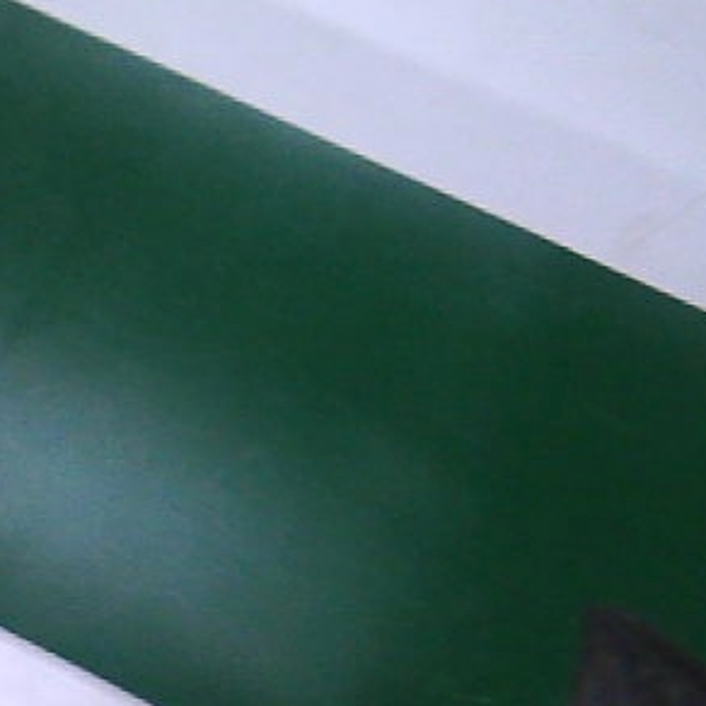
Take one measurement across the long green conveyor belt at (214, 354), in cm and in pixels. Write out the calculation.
Physical span ~ 14.5 cm
Edges: (76, 662), (311, 139)
Span in pixels = sqrt((311 - 76)**2 + (662 - 139)**2) = 573 px
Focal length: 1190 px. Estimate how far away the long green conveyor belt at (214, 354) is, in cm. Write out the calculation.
Depth = focal length * physical span / span in pixels = 1190 * 14.5 / 573 = 30.1 cm
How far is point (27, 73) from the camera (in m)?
0.31
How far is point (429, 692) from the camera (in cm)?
27.8
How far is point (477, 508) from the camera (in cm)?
28.9
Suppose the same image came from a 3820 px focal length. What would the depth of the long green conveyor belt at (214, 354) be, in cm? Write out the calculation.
Depth = focal length * physical span / span in pixels = 3820 * 14.5 / 573 = 96.7 cm
